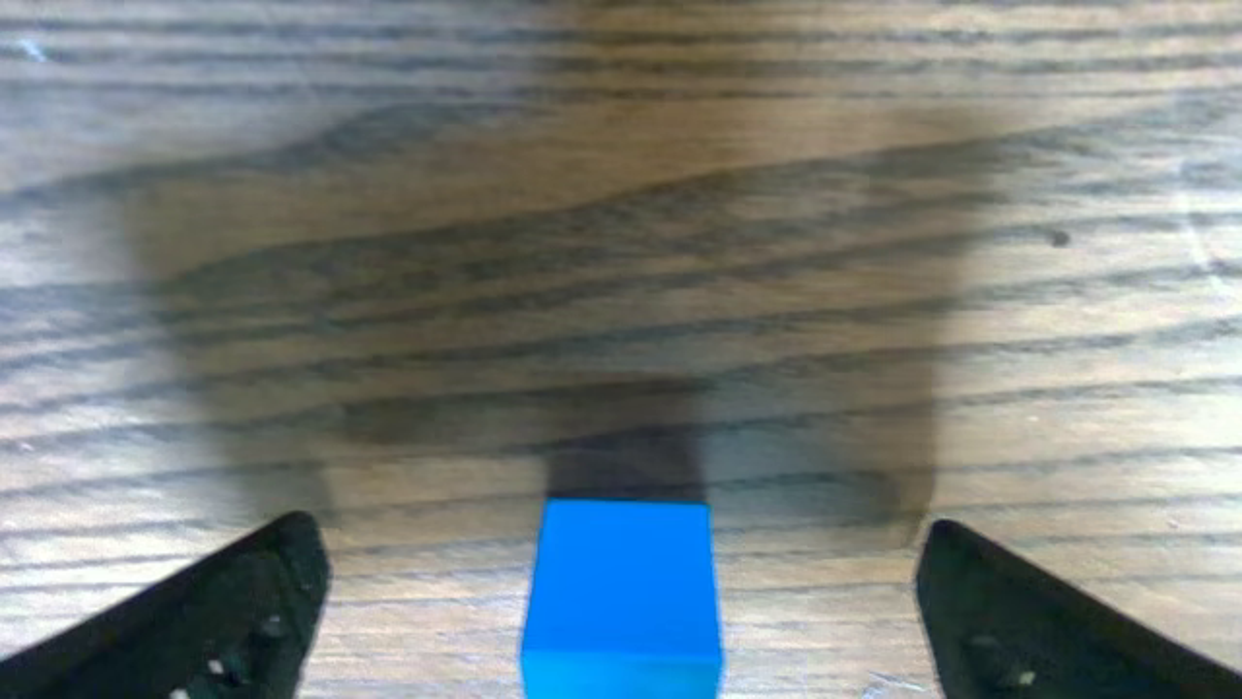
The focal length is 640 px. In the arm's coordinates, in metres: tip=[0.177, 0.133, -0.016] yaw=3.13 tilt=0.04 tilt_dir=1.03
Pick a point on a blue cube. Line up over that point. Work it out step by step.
Blue cube: pixel (623, 595)
Where the gripper would land: (620, 551)
Gap right in the image ≈ 0.001 m
Gap up in the image ≈ 0.005 m (measured in the arm's xy plane; from this camera angle, the point appears below the landing spot)
Image right, in the arm's axes = (cos(yaw), sin(yaw)) = (cos(3.13), sin(3.13)) = (-1.000, 0.012)
Image up, in the arm's axes = (-sin(yaw), cos(yaw)) = (-0.012, -1.000)
Move = gap right × image right + gap up × image up = 0.001 × (-1.000, 0.012) + 0.005 × (-0.012, -1.000) = (-0.001, -0.005) m
Goal = tip + move = (0.177, 0.133) + (-0.001, -0.005) = (0.176, 0.128) m
Length of the move = √((-0.001)² + (-0.005)²) = 0.005 m
Lined up already (within 0.02 m)? 0.005 < 0.02, so yes
